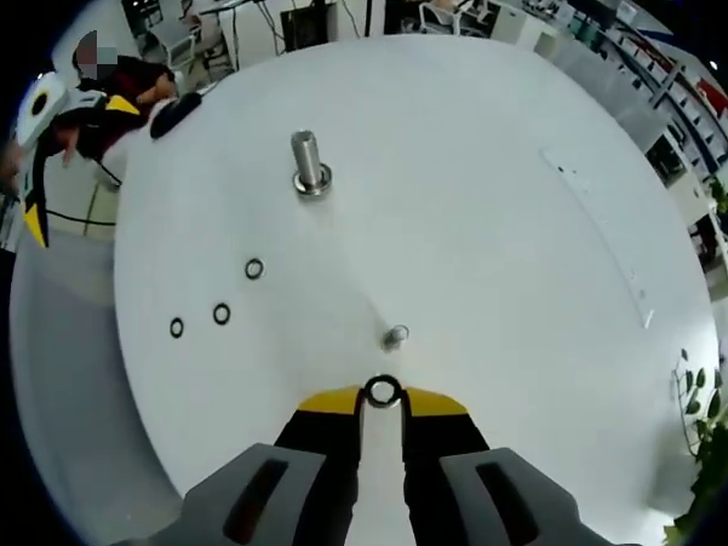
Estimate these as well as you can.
Are the camera and the surface at (550, 118) less than 150 mm apart?
(A) No
(B) Yes
Answer: A
How much distance separates the camera from the surface at (294, 354)?
(A) 41 mm
(B) 391 mm
(C) 87 mm
(D) 184 mm
Answer: D
Tell me the distance from the camera to the surface at (436, 85).
(A) 170 mm
(B) 313 mm
(C) 92 mm
Answer: B
How far is the surface at (302, 207) from me, looking through this camera?
(A) 347 mm
(B) 228 mm
Answer: B
